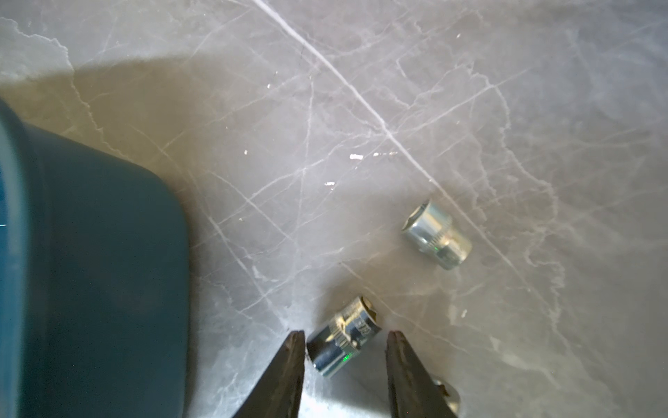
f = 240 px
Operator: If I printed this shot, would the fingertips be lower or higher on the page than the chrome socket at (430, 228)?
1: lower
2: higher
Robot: 1
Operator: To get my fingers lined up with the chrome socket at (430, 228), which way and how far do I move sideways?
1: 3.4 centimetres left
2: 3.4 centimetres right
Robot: 2
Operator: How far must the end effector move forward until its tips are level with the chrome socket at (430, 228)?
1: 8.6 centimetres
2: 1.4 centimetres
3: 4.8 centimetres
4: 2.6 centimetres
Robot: 2
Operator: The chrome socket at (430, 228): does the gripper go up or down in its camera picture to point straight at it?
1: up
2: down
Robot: 1
